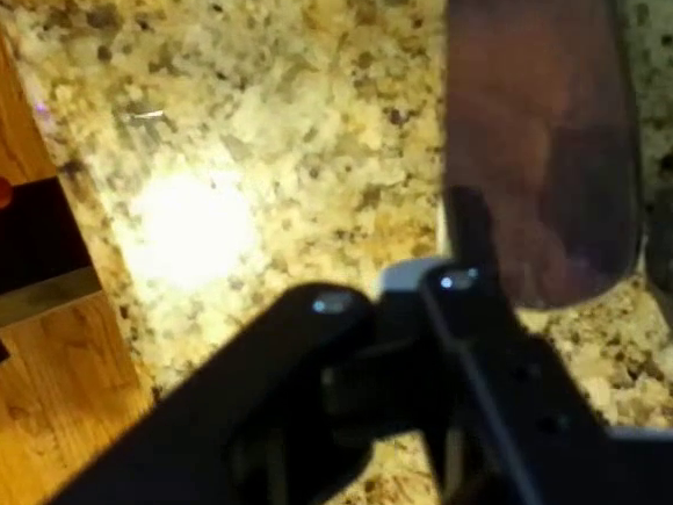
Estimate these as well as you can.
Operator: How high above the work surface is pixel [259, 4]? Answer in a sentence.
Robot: Its height is 0.0 cm.
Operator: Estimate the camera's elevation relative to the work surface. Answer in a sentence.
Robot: The camera is at 24.1 cm.
